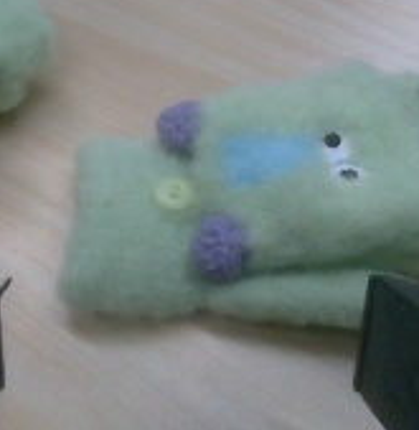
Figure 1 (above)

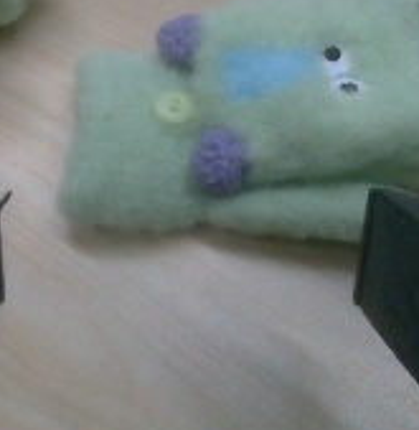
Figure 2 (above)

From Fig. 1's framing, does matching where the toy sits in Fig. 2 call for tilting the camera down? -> yes
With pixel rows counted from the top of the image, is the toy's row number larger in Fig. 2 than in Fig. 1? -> no
